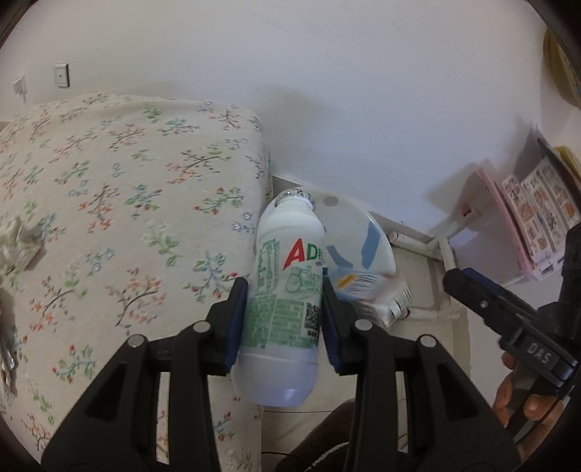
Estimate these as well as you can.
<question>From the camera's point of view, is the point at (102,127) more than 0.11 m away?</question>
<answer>Yes.</answer>
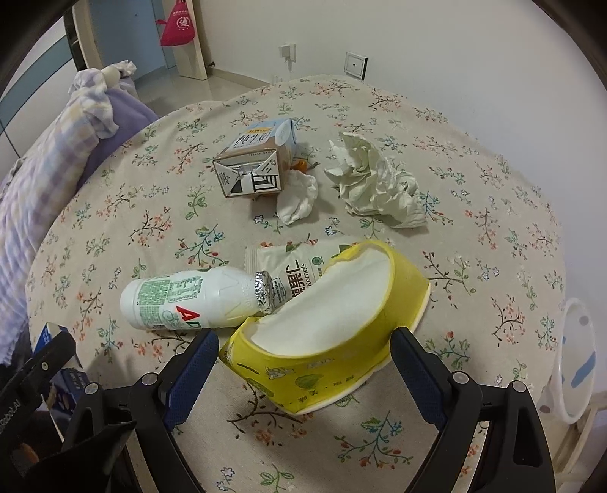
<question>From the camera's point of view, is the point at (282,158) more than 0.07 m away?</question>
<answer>Yes.</answer>
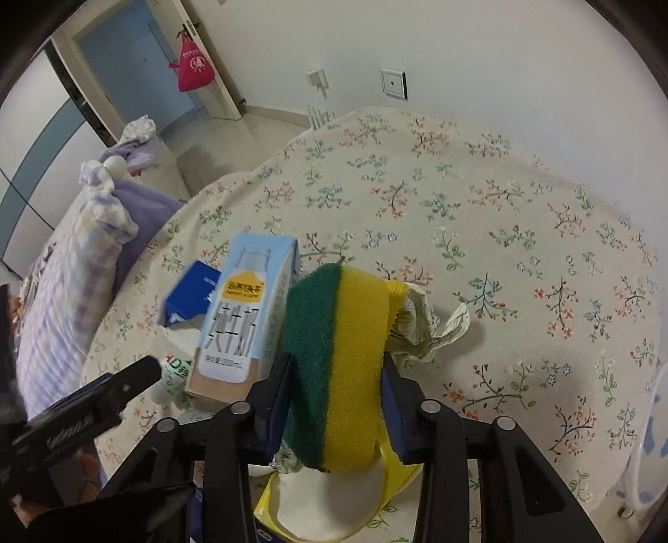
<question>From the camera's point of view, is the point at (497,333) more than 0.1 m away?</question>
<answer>Yes.</answer>
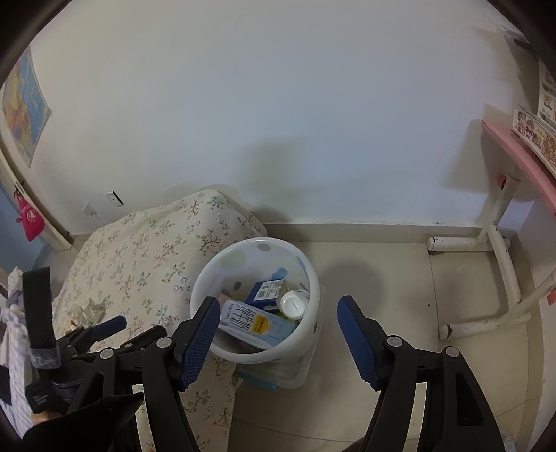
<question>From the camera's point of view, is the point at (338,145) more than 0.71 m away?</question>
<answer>No.</answer>
